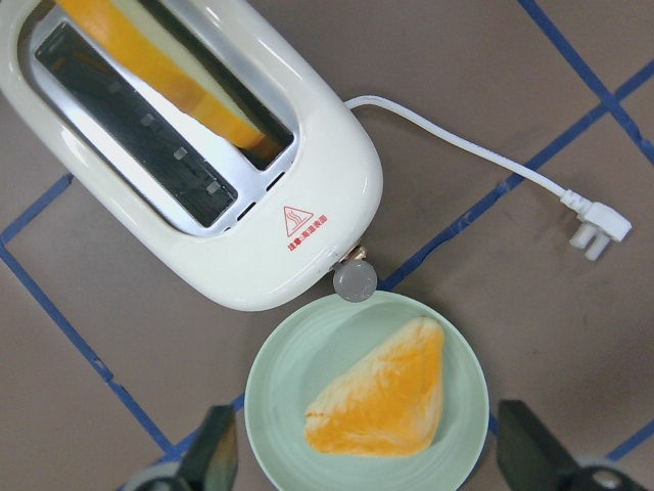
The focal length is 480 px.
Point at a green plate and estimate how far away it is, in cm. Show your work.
Location: (332, 331)
Edge pixels: (246, 391), (486, 391)
Size in pixels = 486 - 246 = 240 px
Physical size ≈ 19.3 cm
Depth = focal length * physical size / size in pixels = 480 * 19.3 / 240 = 38.6 cm
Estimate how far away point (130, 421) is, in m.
0.423
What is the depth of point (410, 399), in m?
0.358
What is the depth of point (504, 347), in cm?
39.9
